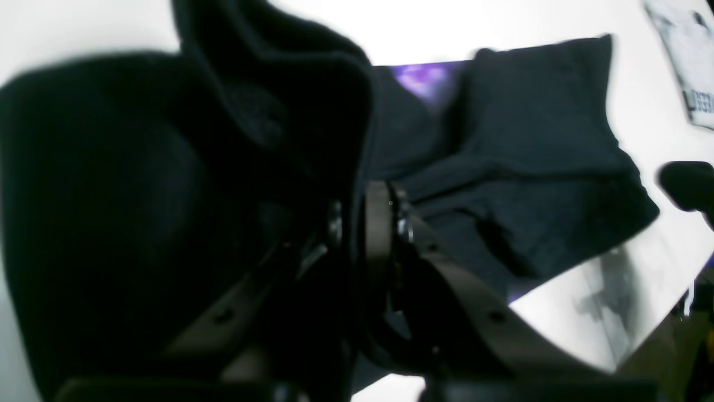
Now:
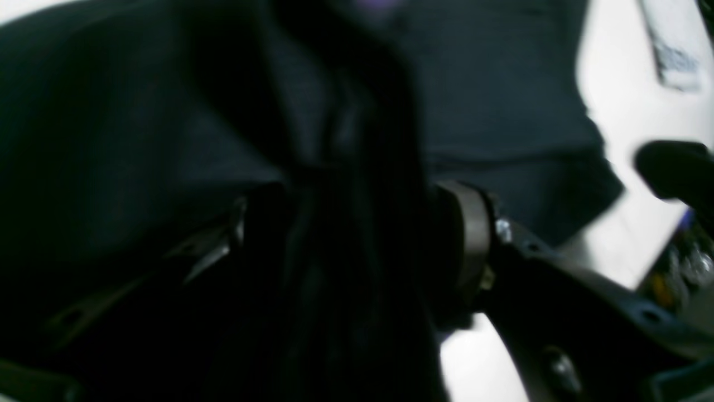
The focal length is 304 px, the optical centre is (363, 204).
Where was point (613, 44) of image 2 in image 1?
[642, 90]
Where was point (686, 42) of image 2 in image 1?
[711, 85]
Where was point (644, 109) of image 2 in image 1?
[677, 145]
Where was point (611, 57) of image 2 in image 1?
[640, 101]
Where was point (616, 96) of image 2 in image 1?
[647, 133]
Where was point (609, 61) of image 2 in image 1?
[638, 104]
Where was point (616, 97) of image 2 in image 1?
[647, 134]
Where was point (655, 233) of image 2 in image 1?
[696, 255]
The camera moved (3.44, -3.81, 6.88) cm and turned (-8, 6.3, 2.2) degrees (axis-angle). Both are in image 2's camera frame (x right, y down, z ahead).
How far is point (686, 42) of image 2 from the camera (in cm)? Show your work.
Same point in image 1: (711, 85)
Lens distortion: too large to triangulate
Estimated depth ≈ 41.2 cm
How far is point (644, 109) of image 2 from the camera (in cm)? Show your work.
Same point in image 1: (677, 145)
Lens distortion: too large to triangulate
Estimated depth ≈ 36.5 cm
